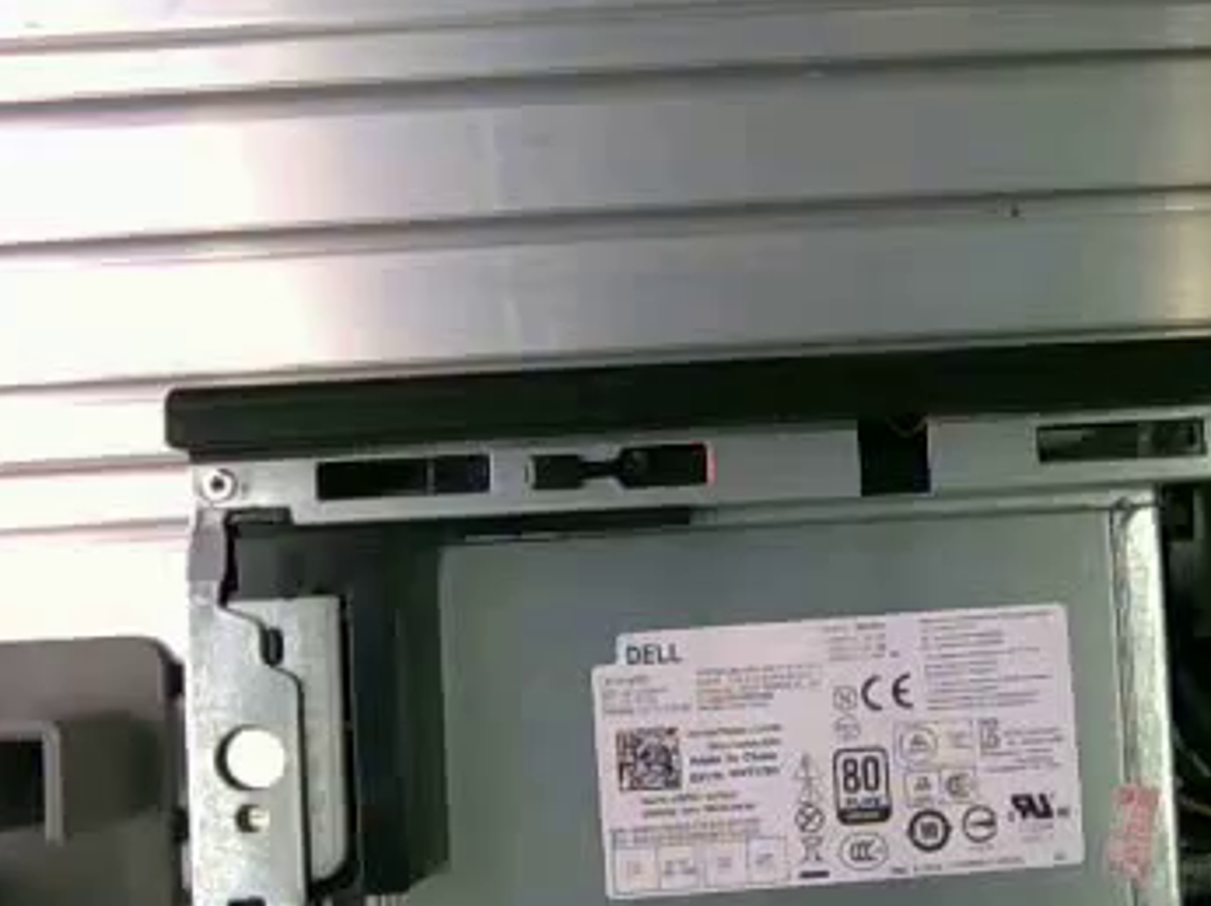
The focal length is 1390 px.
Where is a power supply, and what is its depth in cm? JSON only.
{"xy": [785, 764], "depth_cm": 22.2}
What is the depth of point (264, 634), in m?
0.21
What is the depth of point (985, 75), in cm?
38.5
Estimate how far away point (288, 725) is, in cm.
20.5
